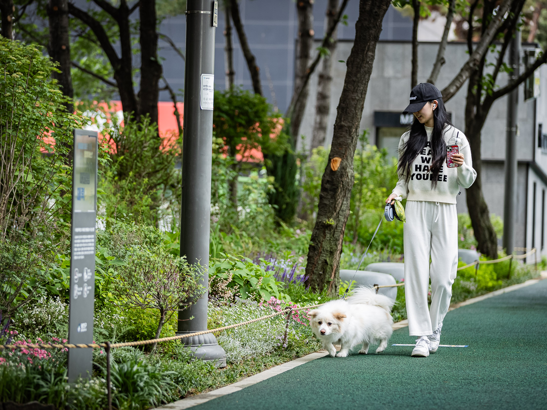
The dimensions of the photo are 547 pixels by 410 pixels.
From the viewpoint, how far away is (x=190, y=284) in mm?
9120

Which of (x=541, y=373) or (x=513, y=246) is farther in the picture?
(x=513, y=246)

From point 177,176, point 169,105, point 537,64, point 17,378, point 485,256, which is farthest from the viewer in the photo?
point 169,105

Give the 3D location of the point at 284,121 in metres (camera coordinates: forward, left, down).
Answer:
(26.61, -0.21, -1.66)

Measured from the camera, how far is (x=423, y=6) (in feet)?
81.7

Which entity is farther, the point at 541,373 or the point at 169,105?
the point at 169,105

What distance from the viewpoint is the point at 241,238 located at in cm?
2041

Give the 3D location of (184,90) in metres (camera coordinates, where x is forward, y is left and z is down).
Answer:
(10.13, 0.67, -0.86)

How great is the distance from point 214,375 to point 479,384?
180 centimetres

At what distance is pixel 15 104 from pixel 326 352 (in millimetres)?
3380

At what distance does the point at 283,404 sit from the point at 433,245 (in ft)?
10.7

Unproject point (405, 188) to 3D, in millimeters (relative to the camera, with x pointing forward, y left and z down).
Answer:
(11112, -1093, -137)

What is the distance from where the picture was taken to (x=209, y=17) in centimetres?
1002

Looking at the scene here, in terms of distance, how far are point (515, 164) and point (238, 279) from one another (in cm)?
1605

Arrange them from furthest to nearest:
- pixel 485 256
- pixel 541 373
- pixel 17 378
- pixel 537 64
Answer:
pixel 485 256, pixel 537 64, pixel 541 373, pixel 17 378

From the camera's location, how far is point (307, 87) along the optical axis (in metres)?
28.5

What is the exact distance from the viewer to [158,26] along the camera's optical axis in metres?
42.0

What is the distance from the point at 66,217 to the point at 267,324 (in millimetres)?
2479

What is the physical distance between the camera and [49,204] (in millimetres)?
12566

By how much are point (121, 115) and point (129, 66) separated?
11834mm

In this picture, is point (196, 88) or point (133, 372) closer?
point (133, 372)

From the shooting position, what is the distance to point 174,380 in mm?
8519

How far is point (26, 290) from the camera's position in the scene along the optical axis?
1048cm
